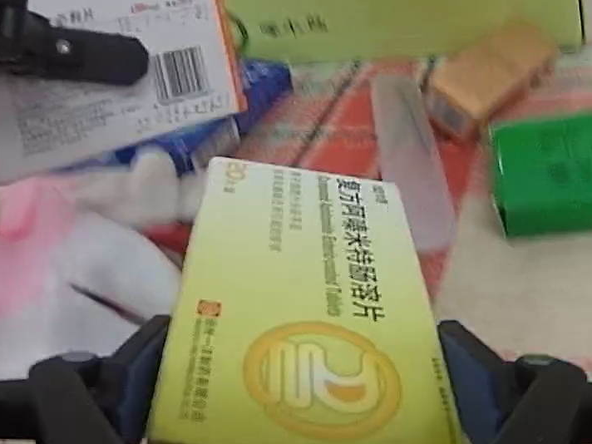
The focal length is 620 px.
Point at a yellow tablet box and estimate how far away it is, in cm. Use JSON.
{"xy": [303, 377], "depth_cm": 11.0}
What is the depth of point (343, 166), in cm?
31.2
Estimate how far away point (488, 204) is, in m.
0.263
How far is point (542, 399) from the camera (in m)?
0.080
